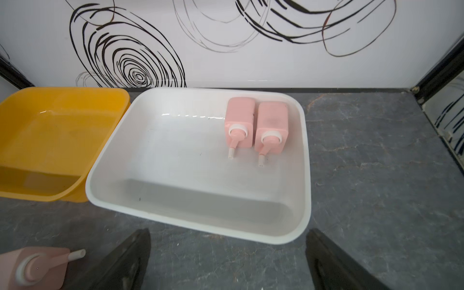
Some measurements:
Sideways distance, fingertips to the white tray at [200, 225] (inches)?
Left by 1.4 in
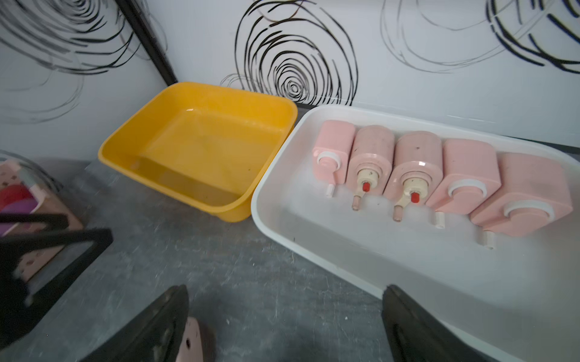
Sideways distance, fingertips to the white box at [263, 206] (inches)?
Left by 1.2 in
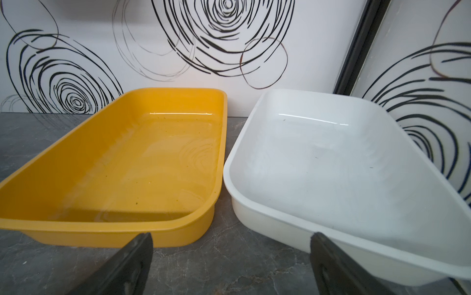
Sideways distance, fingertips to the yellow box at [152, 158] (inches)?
Left by 6.1 in
